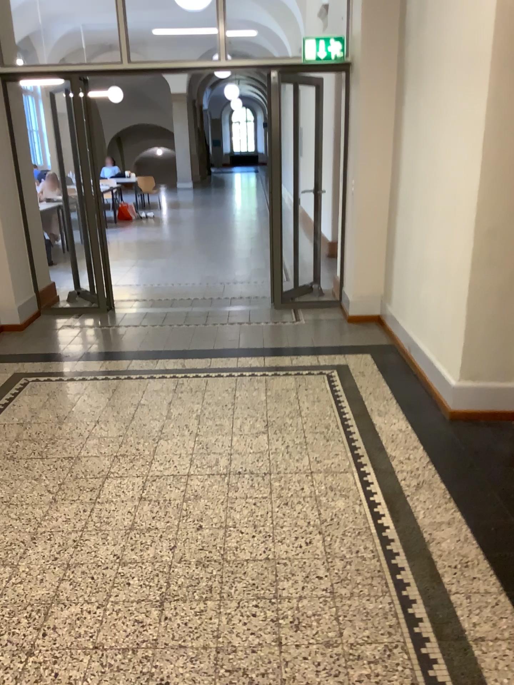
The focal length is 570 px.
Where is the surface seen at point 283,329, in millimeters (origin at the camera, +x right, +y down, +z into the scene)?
(240, -50, 4902)

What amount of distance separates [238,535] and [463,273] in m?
1.79

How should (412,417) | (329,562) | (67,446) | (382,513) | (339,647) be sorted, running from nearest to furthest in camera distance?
(339,647) < (329,562) < (382,513) < (67,446) < (412,417)

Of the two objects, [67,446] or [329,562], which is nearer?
[329,562]

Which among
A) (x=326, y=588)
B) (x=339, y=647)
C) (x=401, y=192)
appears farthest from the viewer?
(x=401, y=192)

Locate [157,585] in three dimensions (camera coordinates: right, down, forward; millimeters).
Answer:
(-360, 923, 2092)

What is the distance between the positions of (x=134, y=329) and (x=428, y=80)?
2.98m

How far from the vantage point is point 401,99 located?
14.6 ft

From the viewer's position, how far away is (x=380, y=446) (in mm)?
2998

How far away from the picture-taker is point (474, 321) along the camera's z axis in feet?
10.2

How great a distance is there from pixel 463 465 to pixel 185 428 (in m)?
1.50

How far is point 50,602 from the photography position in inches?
79.9

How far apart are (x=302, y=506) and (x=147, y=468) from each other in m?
0.82

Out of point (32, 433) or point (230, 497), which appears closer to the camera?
point (230, 497)

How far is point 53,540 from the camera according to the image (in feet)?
7.69

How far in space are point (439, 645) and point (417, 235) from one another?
110 inches

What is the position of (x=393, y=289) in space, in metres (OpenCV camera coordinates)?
(1.15, -0.38, 4.75)

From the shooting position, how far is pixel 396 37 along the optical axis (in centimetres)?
443

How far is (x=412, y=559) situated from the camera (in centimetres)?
219

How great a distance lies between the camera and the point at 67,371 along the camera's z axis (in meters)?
4.11

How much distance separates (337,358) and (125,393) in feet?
5.16

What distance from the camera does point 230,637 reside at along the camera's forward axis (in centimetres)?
187

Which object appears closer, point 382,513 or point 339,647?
point 339,647
